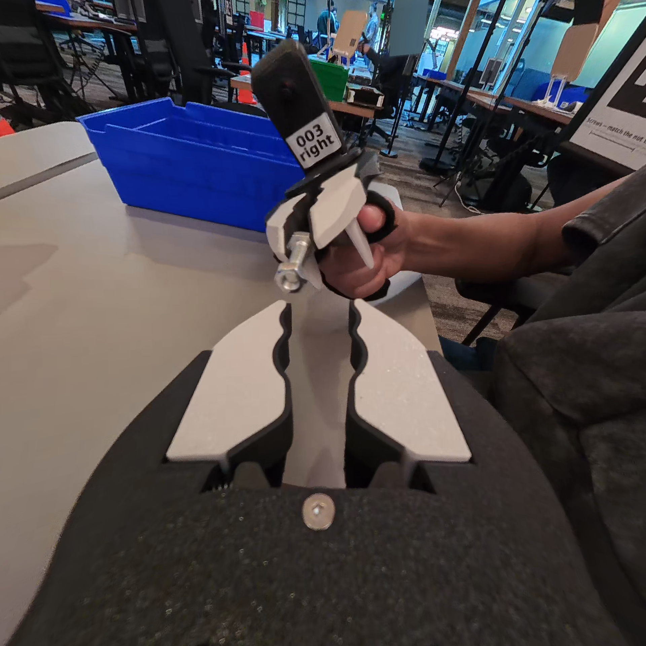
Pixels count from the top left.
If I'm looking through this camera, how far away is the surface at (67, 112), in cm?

232.8 centimetres

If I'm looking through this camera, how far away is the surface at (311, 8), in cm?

495.5 centimetres

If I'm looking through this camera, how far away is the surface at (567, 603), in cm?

4.2 centimetres

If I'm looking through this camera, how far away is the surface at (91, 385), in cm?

20.9 centimetres

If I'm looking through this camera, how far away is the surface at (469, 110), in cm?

306.1 centimetres

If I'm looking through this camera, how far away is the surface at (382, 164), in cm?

326.8 centimetres

